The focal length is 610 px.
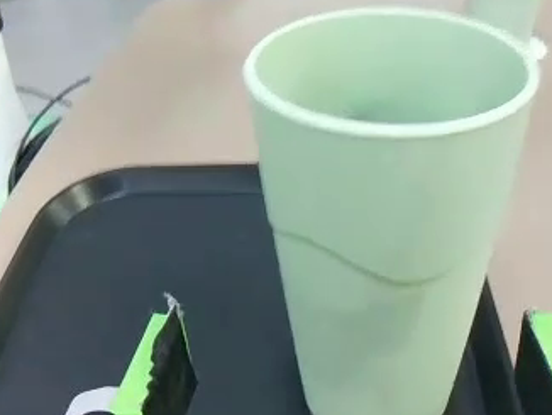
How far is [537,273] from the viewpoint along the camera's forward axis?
31.6cm

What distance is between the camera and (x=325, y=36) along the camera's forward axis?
0.202 metres

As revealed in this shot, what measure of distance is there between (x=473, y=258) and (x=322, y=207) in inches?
2.02

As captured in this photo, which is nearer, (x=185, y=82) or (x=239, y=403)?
(x=239, y=403)

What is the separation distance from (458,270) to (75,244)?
0.838 feet

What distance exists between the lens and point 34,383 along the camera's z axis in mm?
281

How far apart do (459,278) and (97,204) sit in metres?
0.274

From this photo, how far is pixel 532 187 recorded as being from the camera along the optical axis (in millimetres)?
377

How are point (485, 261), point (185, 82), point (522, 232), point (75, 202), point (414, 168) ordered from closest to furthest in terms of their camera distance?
point (414, 168) < point (485, 261) < point (522, 232) < point (75, 202) < point (185, 82)

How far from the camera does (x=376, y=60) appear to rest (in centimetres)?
20.8

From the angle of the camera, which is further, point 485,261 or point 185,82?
point 185,82

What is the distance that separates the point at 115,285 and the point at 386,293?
19.8cm

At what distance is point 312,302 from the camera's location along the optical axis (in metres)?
0.199

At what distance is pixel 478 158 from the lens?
0.488ft

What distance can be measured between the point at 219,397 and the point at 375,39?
16.9cm

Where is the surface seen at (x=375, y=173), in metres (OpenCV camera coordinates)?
(0.024, -0.008, 0.148)

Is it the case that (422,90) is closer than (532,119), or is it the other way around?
(422,90)

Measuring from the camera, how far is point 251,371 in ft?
0.918

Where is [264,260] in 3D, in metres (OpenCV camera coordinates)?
(-0.006, 0.029, 0.339)

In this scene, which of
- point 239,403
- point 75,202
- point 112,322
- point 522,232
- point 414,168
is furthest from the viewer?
point 75,202

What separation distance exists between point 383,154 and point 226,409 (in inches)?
6.49

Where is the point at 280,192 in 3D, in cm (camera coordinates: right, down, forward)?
(0.1, -0.4, 17.7)

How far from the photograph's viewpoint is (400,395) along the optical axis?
218 millimetres
